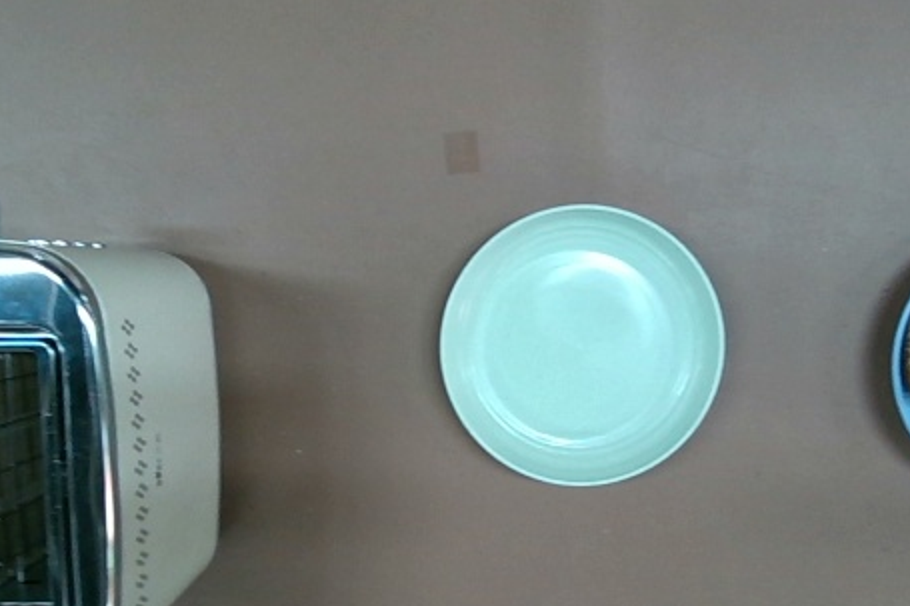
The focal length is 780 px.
(1) Is the plate at 585,323 wider than 0.14 metres across? Reply YES or NO.
Solution: YES
(2) what's the camera-frame offset from the toaster at 65,351 to the plate at 585,323 (left/right, up/down, forward/back)? Report lengths in m.
Solution: right 0.289, then up 0.018, then forward 0.168
